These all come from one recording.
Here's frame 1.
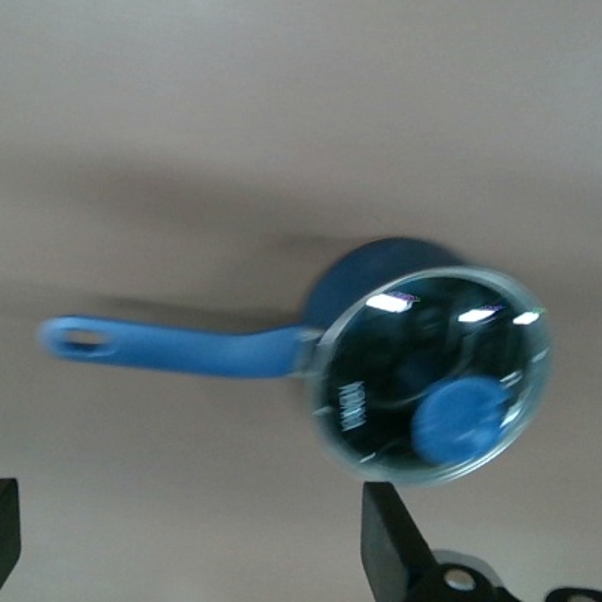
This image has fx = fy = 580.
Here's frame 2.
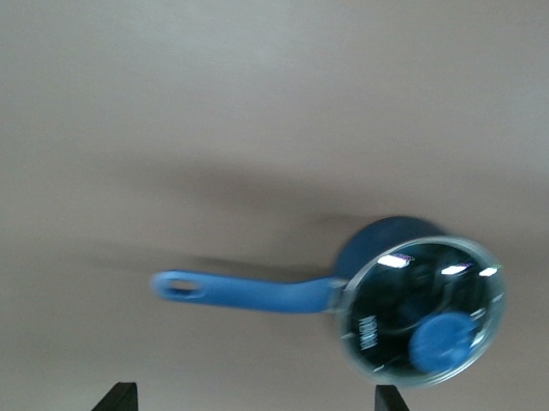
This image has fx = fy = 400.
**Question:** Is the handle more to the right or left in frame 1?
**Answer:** left

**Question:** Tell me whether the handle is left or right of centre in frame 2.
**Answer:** left

